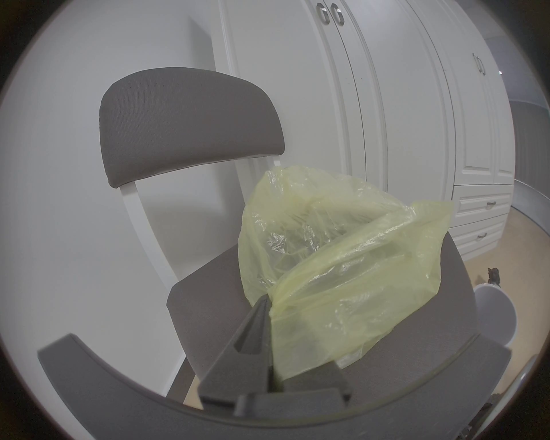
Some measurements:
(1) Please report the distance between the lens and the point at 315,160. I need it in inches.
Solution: 16.0
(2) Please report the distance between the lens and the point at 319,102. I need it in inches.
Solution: 13.2
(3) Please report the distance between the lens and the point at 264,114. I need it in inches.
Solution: 12.3
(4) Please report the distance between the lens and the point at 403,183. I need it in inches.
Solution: 14.9
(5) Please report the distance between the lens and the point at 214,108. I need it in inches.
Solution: 8.6
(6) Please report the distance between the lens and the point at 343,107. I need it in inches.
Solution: 12.9
